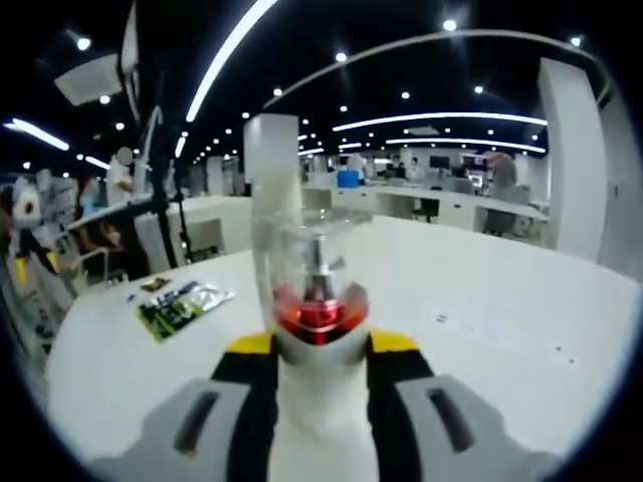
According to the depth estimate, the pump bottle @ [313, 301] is 8.0 centimetres from the camera.
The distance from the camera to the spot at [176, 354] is 17.8 centimetres.
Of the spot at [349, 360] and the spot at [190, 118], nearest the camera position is the spot at [349, 360].
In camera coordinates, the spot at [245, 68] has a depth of 232.1 centimetres.
